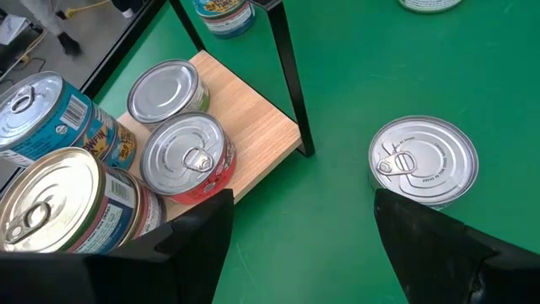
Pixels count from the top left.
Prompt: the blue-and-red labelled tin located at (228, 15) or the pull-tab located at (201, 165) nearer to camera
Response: pull-tab

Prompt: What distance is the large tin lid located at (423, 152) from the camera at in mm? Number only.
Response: 240

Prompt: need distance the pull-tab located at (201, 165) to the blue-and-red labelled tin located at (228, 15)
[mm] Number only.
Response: 255

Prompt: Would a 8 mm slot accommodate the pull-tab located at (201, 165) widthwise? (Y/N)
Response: N.

